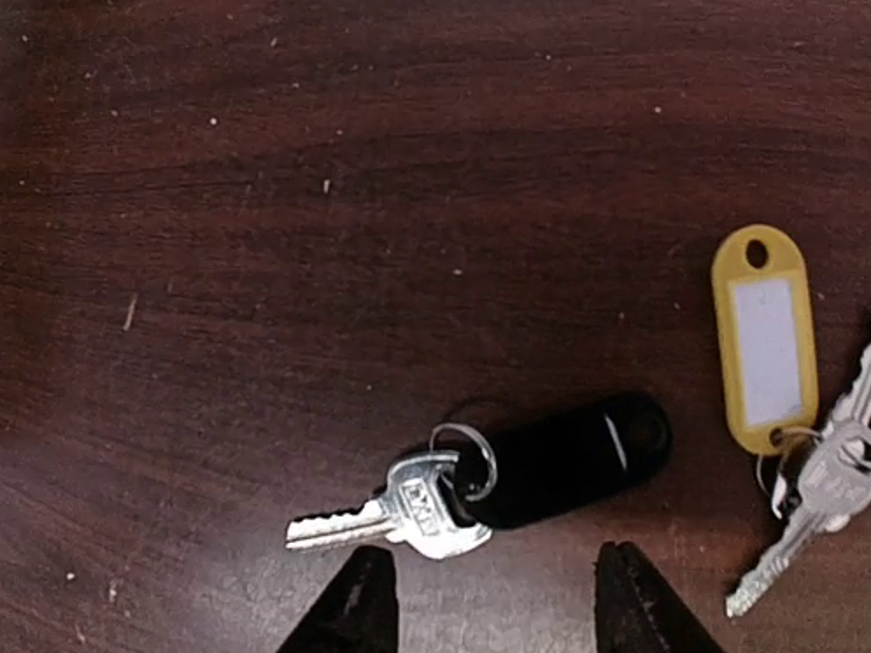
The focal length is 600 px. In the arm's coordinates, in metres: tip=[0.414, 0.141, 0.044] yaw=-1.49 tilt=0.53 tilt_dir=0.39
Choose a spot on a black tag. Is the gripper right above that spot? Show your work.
Black tag: at (566, 461)
Going straight down, the gripper lands at: (517, 518)
Gap right in the picture ≈ 0.011 m
Gap up in the picture ≈ 0.013 m
Picture right, in the arm's axes = (cos(yaw), sin(yaw)) = (cos(-1.49), sin(-1.49)) = (0.081, -0.997)
Picture up, in the arm's axes = (-sin(yaw), cos(yaw)) = (0.997, 0.081)
Move = gap right × picture right + gap up × picture up = 0.011 × (0.081, -0.997) + 0.013 × (0.997, 0.081) = (0.014, -0.010) m
Goal = tip + move = (0.414, 0.141) + (0.014, -0.010) = (0.428, 0.131) m
Distance to move = √(0.014² + (-0.010)²) = 0.017 m
Lined up (within 0.02 m)? 0.017 < 0.02, so yes
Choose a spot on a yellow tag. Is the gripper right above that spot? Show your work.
Yellow tag: at (764, 319)
Going straight down, the gripper lands at: (517, 518)
Gap right in the picture ≈ 0.053 m
Gap up in the picture ≈ 0.042 m
Picture right, in the arm's axes = (cos(yaw), sin(yaw)) = (cos(-1.49), sin(-1.49)) = (0.081, -0.997)
Picture up, in the arm's axes = (-sin(yaw), cos(yaw)) = (0.997, 0.081)
Move = gap right × picture right + gap up × picture up = 0.053 × (0.081, -0.997) + 0.042 × (0.997, 0.081) = (0.046, -0.049) m
Goal = tip + move = (0.414, 0.141) + (0.046, -0.049) = (0.460, 0.092) m
Distance to move = √(0.046² + (-0.049)²) = 0.067 m
Lined up (within 0.02 m)? 0.067 ≥ 0.02, so no
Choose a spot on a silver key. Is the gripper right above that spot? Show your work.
Silver key: at (838, 482)
Going straight down, the gripper lands at: (517, 518)
Gap right in the picture ≈ 0.071 m
Gap up in the picture ≈ 0.005 m
Picture right, in the arm's axes = (cos(yaw), sin(yaw)) = (cos(-1.49), sin(-1.49)) = (0.081, -0.997)
Picture up, in the arm's axes = (-sin(yaw), cos(yaw)) = (0.997, 0.081)
Move = gap right × picture right + gap up × picture up = 0.071 × (0.081, -0.997) + 0.005 × (0.997, 0.081) = (0.011, -0.070) m
Goal = tip + move = (0.414, 0.141) + (0.011, -0.070) = (0.425, 0.071) m
Distance to move = √(0.011² + (-0.070)²) = 0.071 m
Lined up (within 0.02 m)? 0.071 ≥ 0.02, so no
